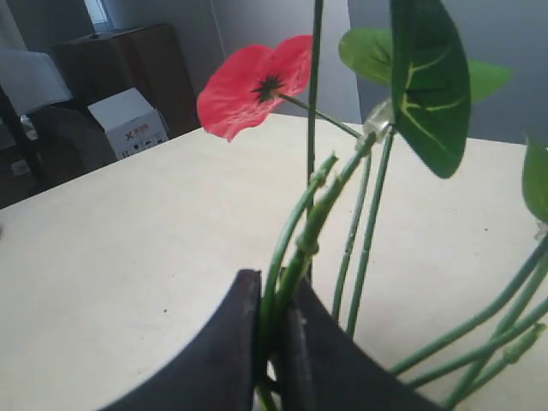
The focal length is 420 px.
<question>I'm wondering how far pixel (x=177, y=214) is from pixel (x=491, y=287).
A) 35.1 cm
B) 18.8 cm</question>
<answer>A</answer>
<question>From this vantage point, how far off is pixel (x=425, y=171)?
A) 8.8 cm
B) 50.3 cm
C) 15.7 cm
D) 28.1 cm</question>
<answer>B</answer>
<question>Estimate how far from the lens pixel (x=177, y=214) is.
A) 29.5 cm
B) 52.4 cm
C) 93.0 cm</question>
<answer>B</answer>
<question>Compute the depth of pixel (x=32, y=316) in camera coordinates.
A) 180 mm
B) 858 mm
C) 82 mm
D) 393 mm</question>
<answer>D</answer>
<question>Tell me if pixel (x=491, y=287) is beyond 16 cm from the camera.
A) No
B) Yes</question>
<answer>B</answer>
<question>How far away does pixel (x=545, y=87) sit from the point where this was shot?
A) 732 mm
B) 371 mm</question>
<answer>A</answer>
